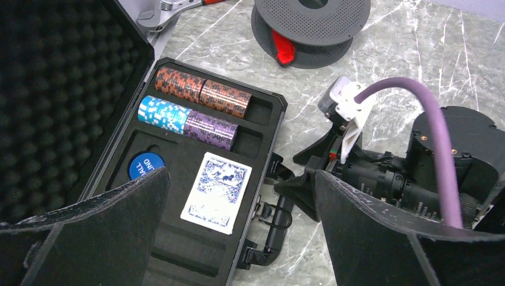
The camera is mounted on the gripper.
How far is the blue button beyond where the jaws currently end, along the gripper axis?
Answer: 12.8 centimetres.
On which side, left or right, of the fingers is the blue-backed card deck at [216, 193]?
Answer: Left.
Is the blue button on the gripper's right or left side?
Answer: Left.
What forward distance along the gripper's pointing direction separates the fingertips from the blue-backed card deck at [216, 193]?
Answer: 7.9 centimetres.
